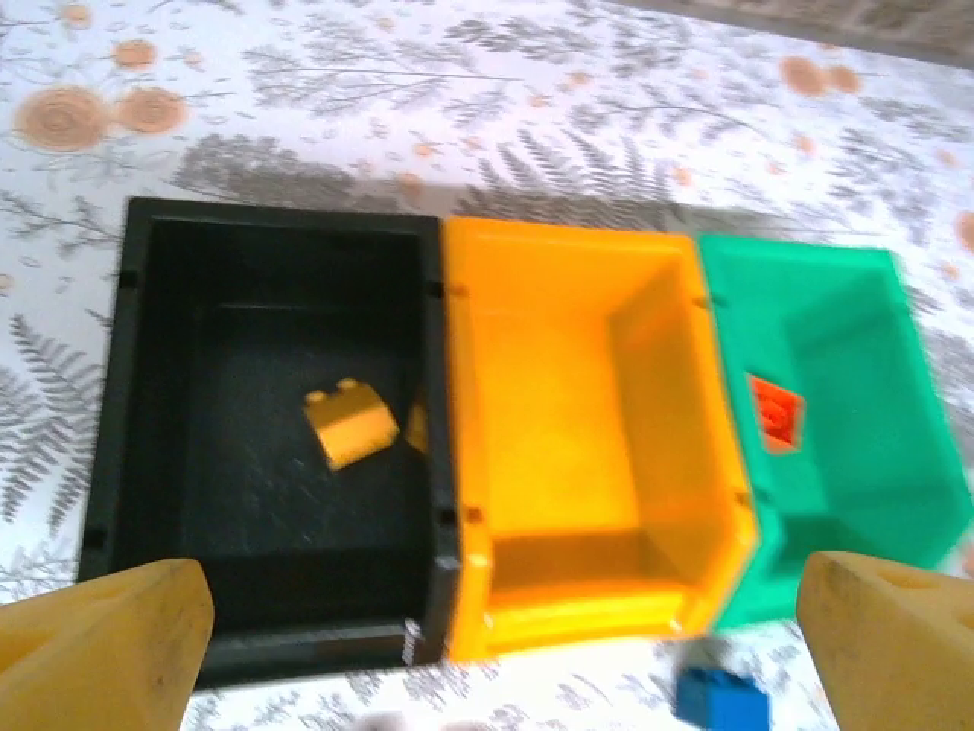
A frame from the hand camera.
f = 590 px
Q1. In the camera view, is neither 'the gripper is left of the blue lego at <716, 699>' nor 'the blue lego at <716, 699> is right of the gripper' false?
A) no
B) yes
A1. B

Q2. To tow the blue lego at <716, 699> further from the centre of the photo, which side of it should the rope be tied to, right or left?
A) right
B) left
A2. A

